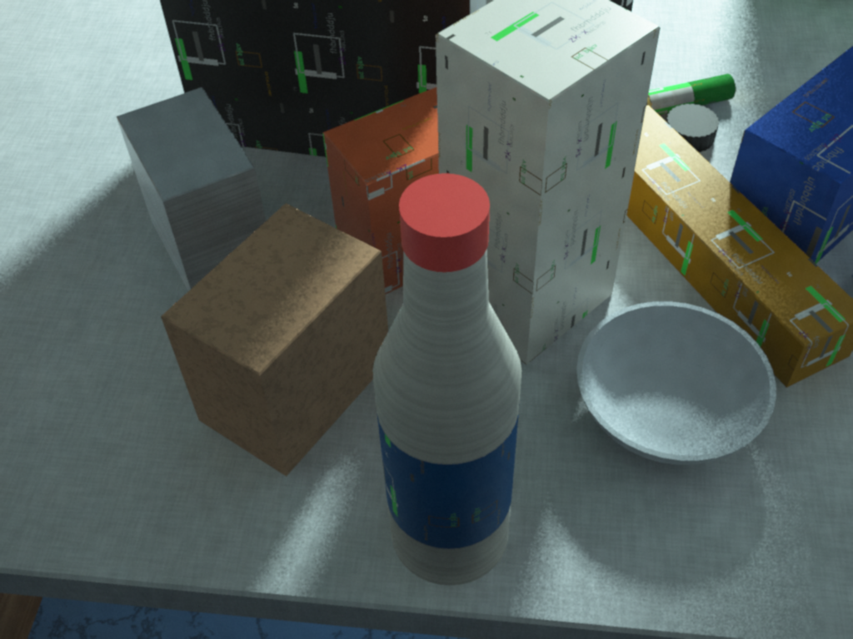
Question: Estimate the true distance between the cap @ (695, 125) and the box @ (546, 149).
Answer: I'd say 10.7 in.

Question: How far is point (641, 350) from me, looking through this camera?
Answer: Somewhere near 22.3 in.

Question: Need depth of the cap @ (695, 125) from the camera.
Answer: The camera is 26.8 in from the cap @ (695, 125).

Question: The box @ (546, 149) — depth?
Answer: Its depth is about 17.6 in.

Question: Which has the larger distance to the camera, point (528, 410) or point (482, 52)?
Answer: Point (528, 410) lies farther out.

Question: How much farther from the camera is point (153, 613) than point (719, 368)?
Answer: Roughly 27.2 in.

Question: What's farther from the viewpoint: point (559, 596) or point (684, 176)?
Answer: That would be point (684, 176).

